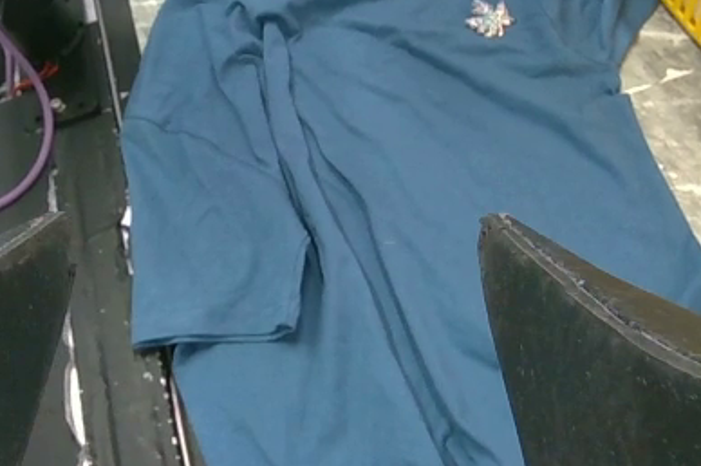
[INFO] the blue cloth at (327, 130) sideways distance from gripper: right: 2.6 cm
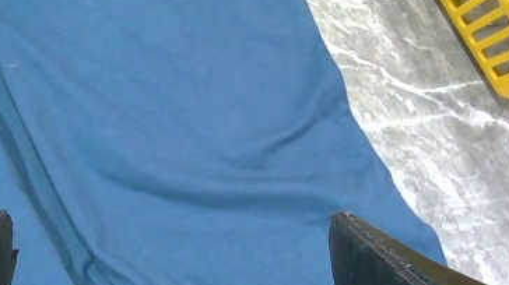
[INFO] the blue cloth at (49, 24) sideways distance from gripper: left: 9.0 cm
